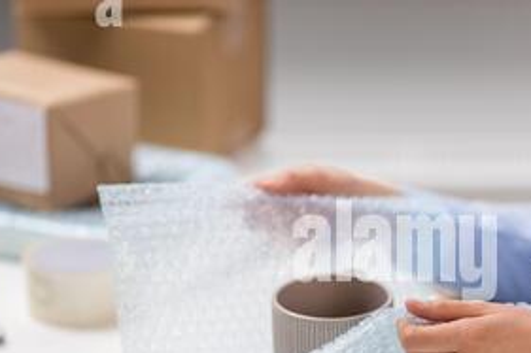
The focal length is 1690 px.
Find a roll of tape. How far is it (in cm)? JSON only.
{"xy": [70, 284], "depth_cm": 140.6}
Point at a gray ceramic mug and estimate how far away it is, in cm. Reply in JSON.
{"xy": [320, 314], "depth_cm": 131.4}
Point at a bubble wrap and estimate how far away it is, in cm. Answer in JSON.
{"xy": [229, 327], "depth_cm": 130.2}
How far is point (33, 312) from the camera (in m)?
1.43
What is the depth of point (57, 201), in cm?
163.5
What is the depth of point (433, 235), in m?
1.41
